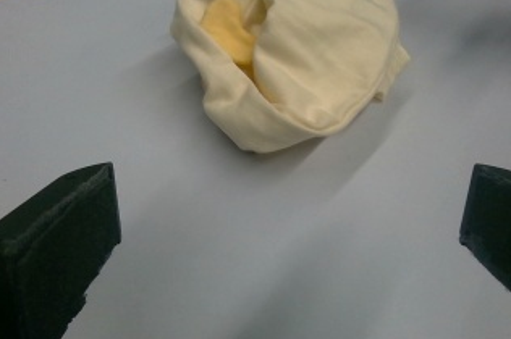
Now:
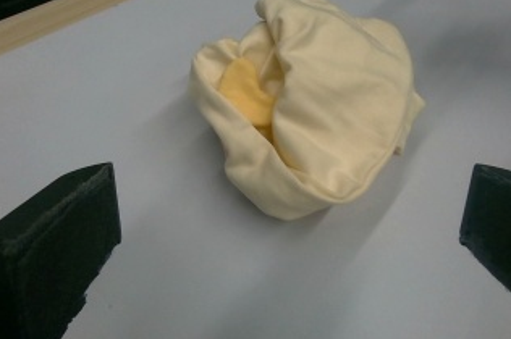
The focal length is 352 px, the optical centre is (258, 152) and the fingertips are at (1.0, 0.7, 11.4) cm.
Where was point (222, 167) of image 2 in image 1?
[201, 103]
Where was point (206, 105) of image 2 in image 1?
[187, 41]
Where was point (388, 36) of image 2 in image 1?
out of view
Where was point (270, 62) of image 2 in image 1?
[255, 5]
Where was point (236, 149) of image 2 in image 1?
[215, 83]
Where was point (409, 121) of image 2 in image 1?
[393, 72]
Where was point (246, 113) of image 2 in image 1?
[227, 49]
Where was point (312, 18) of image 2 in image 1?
out of view
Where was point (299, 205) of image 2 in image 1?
[276, 135]
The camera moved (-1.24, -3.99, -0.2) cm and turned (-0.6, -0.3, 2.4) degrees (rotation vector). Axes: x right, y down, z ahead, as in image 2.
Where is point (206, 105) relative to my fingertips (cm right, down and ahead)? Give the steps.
Same point in image 1: (187, 41)
Lens distortion: small
Corrected for the turn = (187, 41) rotated by (0.6, 0.3, -2.4) degrees = (184, 40)
Shift in y = 40 − 105 = -65 px
Pixels from centre = 40 − 152 = -112 px
Depth = (focal length × move down − pixels from centre × move ahead) / shift = (352 × (-3.99) − (-112) × (-0.2)) / (-65) = (-1404.48 − 22.4) / (-65) = -1426.88 / (-65) = 22.0 cm
Right of the camera = (x − centre x) × depth / focal length = (206 − 258) × 22.0 / 352 = -3.2 cm
Down from the camera = (y − centre y) × depth / focal length = (105 − 152) × 22.0 / 352 = -2.9 cm
Offset = (right, down, depth) − fingertips = (-3.2, -2.9, 22.0) − (1.0, 0.7, 11.4) = (-4.2, -3.6, 10.6) cm
Between the fingers? no
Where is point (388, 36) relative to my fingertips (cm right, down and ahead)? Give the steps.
Same point in image 1: out of view, so can't triangulate
Estimated depth ≈ 26.0 cm
Right of the camera = (x − centre x) × depth / focal length = (388 − 258) × 26.0 / 352 = 9.6 cm
Down from the camera = (y − centre y) × depth / focal length = (36 − 152) × 26.0 / 352 = -8.6 cm
Offset = (right, down, depth) − fingertips = (9.6, -8.6, 26.0) − (1.0, 0.7, 11.4) = (8.6, -9.3, 14.6) cm
Between the fingers? no
